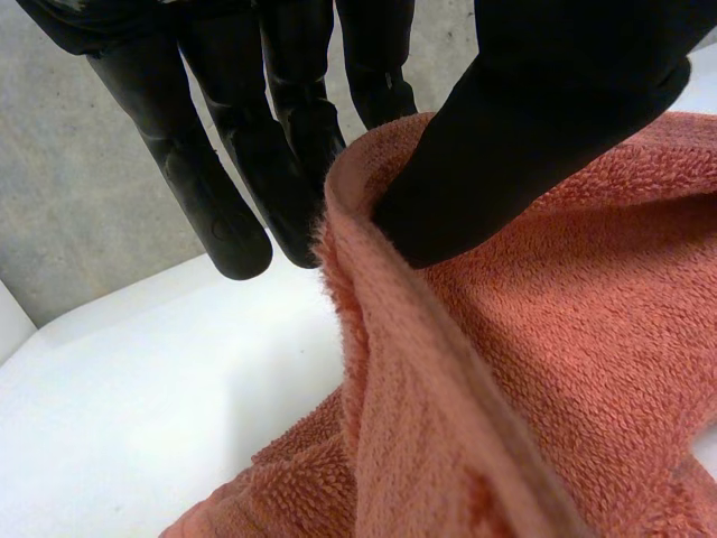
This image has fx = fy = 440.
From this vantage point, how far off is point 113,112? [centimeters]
53.1

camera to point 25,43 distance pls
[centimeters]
49.0

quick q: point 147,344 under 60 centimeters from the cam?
yes

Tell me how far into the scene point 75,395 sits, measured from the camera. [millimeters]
349

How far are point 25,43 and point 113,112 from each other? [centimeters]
10.6

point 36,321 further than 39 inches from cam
no

